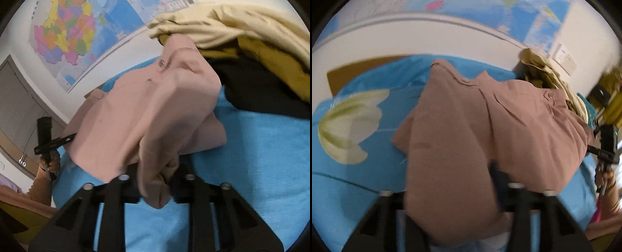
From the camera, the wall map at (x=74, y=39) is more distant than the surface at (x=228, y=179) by nine inches.
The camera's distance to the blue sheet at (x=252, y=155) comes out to four inches.
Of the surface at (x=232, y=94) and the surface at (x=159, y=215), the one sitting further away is the surface at (x=232, y=94).
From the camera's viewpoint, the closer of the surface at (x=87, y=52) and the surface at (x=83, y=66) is the surface at (x=87, y=52).
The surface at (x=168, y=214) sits four inches from the camera.
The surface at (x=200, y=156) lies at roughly five inches from the camera.
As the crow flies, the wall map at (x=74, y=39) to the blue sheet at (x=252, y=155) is twenty-six inches.
